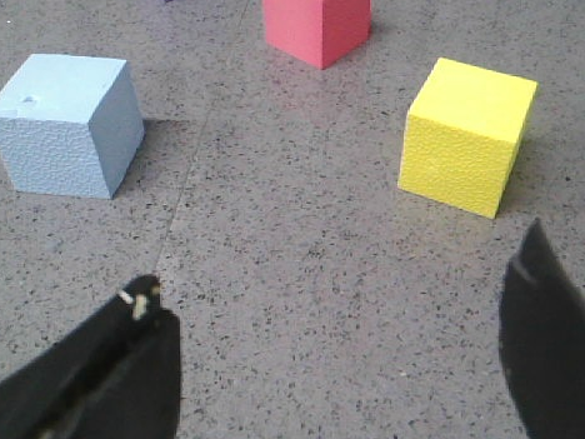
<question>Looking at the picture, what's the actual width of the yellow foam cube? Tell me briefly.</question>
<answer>Approximately 61 millimetres.</answer>
